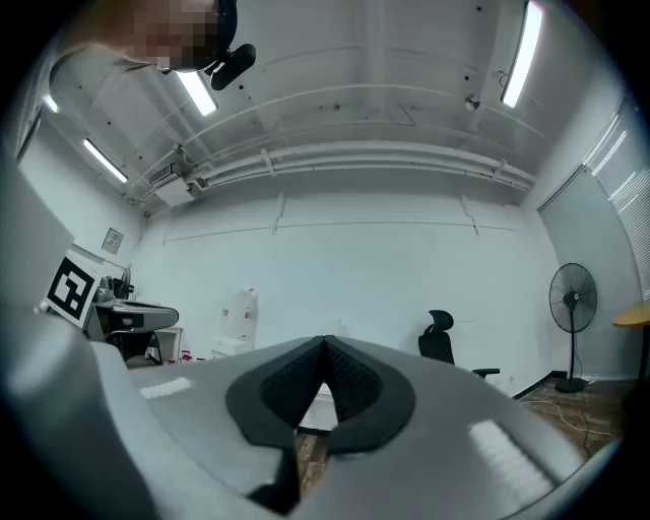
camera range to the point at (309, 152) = 1535 millimeters.
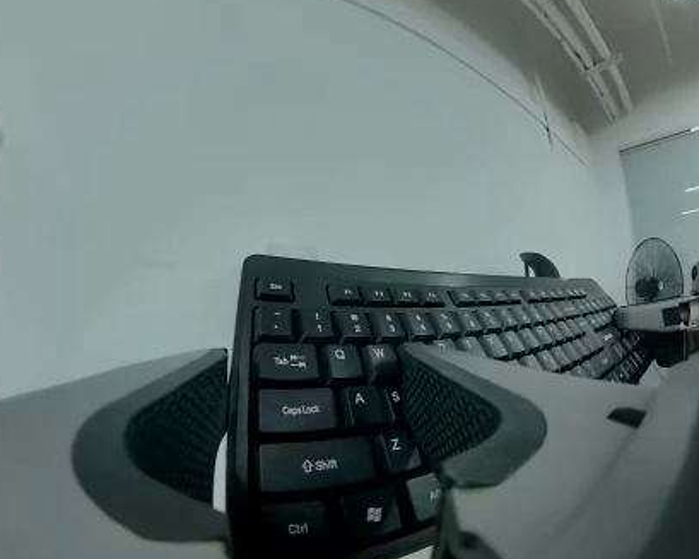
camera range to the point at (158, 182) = 482 millimeters.
